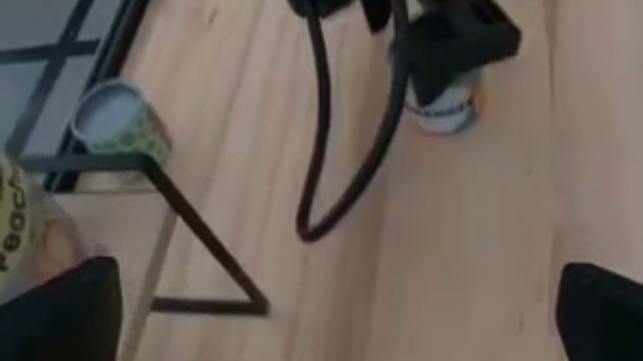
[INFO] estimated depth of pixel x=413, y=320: 442 mm
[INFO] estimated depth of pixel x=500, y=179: 483 mm
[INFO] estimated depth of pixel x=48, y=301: 86 mm
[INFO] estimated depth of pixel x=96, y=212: 365 mm
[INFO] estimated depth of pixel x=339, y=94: 570 mm
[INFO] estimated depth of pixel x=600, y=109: 494 mm
